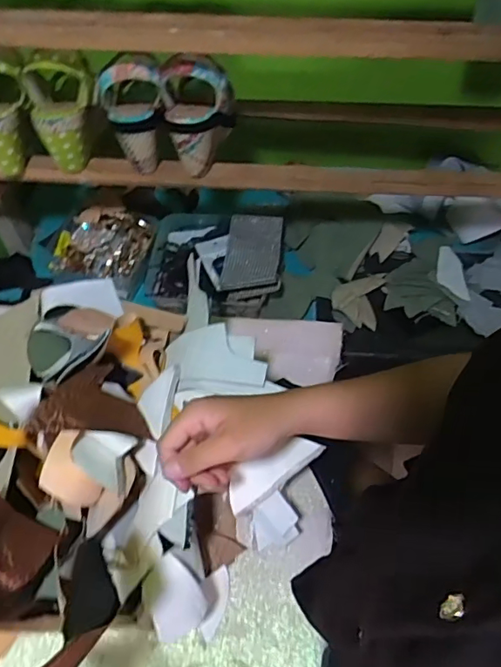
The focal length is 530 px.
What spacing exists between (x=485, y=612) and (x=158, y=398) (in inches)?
15.34

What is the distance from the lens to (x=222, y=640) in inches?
21.03

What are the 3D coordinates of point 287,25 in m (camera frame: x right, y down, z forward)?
(0.042, -0.344, 0.600)

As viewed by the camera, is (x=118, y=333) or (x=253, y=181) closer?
(x=118, y=333)

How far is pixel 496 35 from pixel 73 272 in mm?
673

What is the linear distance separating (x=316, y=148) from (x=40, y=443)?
0.776 meters

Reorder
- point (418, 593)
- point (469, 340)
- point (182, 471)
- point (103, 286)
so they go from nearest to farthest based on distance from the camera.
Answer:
point (418, 593)
point (182, 471)
point (103, 286)
point (469, 340)

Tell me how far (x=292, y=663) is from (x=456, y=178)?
63.3 cm

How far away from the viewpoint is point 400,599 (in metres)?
0.290

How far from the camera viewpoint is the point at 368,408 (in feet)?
1.478

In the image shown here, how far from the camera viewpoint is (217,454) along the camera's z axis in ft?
1.296

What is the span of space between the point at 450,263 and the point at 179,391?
61.7 centimetres

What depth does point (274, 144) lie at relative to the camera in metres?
1.050

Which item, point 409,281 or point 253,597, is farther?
point 409,281

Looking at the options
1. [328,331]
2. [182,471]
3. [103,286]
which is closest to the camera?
[182,471]

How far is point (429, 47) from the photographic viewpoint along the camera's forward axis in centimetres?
58.0

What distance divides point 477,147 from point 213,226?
539 millimetres

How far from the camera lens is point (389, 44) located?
1.896ft

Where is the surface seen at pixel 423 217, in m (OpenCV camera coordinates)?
(0.343, -0.230, 1.050)

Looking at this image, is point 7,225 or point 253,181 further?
point 7,225

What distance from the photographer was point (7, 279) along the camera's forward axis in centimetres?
92.3

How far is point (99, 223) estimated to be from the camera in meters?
0.948

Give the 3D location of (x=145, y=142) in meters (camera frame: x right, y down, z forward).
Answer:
(-0.134, -0.245, 0.690)
